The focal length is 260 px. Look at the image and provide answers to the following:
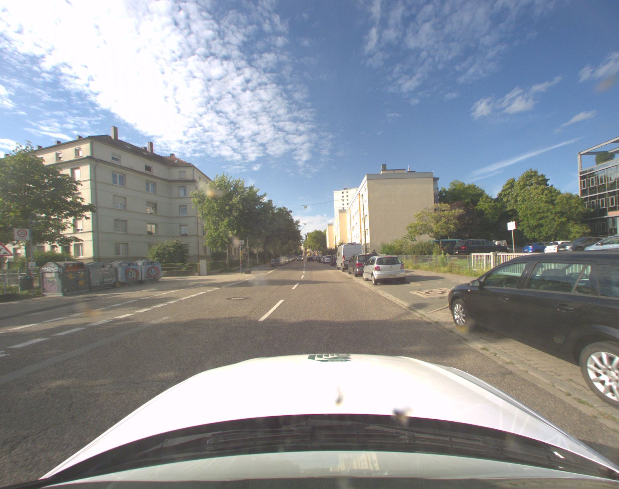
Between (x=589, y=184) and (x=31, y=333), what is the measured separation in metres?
64.8

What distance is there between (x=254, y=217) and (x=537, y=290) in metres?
29.9

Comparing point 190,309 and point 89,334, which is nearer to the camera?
point 89,334

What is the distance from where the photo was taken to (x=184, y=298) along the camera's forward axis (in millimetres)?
10170

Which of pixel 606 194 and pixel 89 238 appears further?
pixel 606 194

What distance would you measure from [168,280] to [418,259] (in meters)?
21.2

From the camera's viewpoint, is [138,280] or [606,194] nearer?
[138,280]

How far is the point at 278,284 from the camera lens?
14.7 meters

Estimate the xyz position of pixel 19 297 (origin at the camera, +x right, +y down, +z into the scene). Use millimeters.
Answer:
(-14769, 2720, 14331)

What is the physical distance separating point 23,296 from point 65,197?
5.81 meters

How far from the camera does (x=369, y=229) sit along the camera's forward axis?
48.3m

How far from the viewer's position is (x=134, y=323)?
6.58m

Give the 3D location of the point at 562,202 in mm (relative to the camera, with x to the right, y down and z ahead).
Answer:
(40947, -6662, 39905)

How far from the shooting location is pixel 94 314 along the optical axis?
8.03 metres

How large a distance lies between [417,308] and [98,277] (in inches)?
708

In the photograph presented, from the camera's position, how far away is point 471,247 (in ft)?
66.2

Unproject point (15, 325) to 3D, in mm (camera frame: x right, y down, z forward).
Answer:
(-7530, 2077, 7171)

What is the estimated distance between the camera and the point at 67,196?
1612cm

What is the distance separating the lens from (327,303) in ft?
27.4

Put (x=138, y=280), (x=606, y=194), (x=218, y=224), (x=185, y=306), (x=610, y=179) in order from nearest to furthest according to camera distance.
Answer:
(x=185, y=306) < (x=138, y=280) < (x=218, y=224) < (x=610, y=179) < (x=606, y=194)

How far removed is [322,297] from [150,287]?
497 inches

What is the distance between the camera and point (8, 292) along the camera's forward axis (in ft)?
53.0

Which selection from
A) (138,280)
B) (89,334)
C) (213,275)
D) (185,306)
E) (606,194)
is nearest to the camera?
(89,334)
